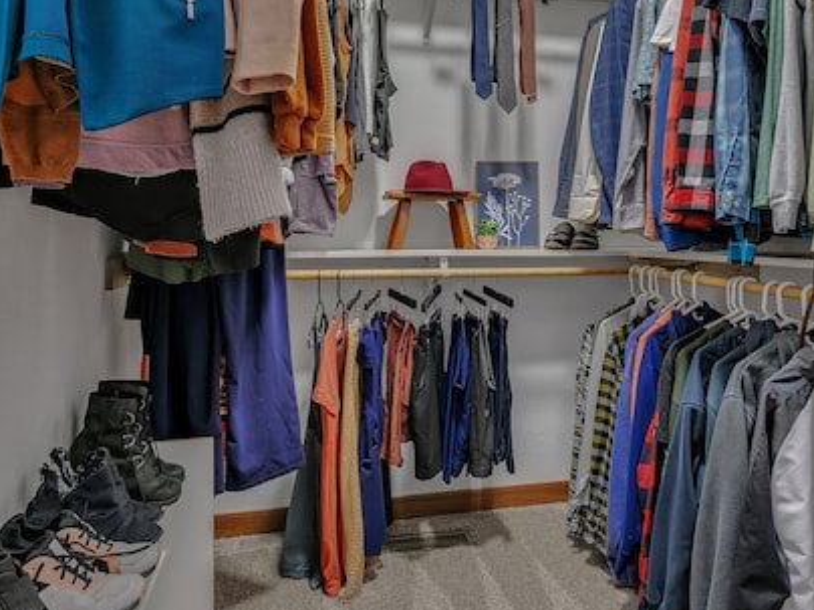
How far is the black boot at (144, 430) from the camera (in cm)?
152.6
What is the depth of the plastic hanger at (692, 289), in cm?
220.8
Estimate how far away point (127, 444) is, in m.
1.43
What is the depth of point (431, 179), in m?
2.56
